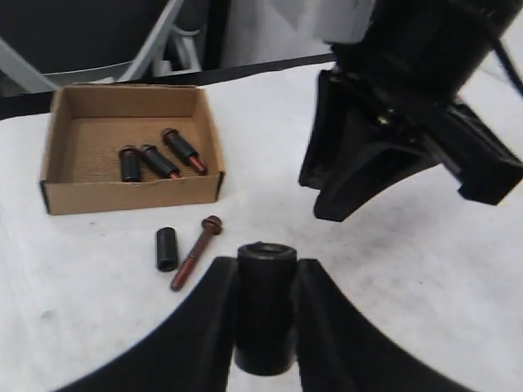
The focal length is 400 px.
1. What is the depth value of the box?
35.7 centimeters
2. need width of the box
16.0 centimeters
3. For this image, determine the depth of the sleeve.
10.7 centimeters
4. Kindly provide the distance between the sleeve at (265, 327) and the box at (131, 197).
27.7 centimeters
